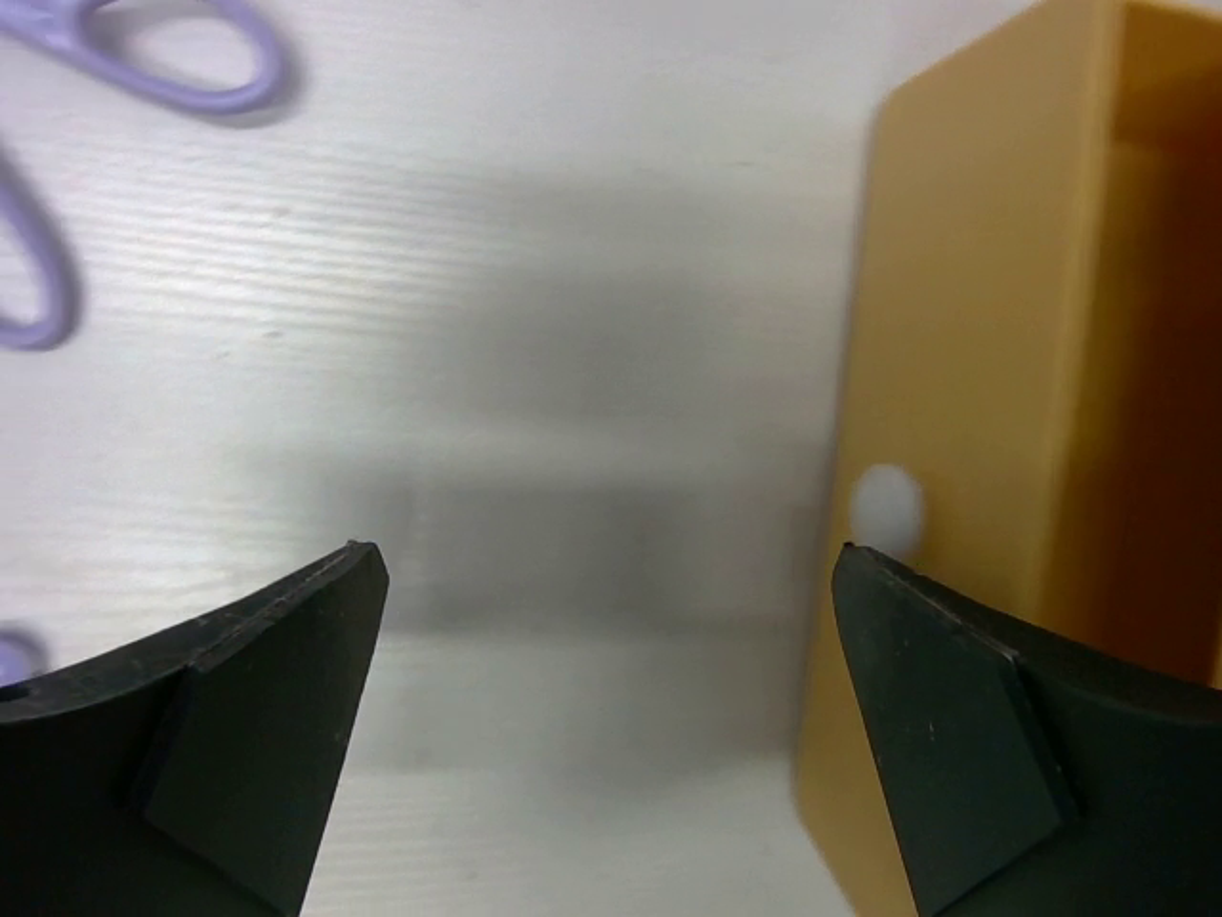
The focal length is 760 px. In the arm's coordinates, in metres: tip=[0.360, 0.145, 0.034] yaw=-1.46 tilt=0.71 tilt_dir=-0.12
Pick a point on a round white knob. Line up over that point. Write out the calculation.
Round white knob: pixel (888, 497)
Where the gripper would land: (581, 521)
Error right in the image ≈ 0.061 m
Error up in the image ≈ 0.009 m
Image right, in the arm's axes = (cos(yaw), sin(yaw)) = (cos(-1.46), sin(-1.46)) = (0.111, -0.994)
Image up, in the arm's axes = (-sin(yaw), cos(yaw)) = (0.994, 0.111)
Move = error right × image right + error up × image up = 0.061 × (0.111, -0.994) + 0.009 × (0.994, 0.111) = (0.016, -0.060) m
Target = tip + move = (0.360, 0.145) + (0.016, -0.060) = (0.376, 0.085) m
Length of the move = √(0.016² + (-0.060)²) = 0.062 m
Already lined up (within 0.02 m)? 0.062 ≥ 0.02, so no
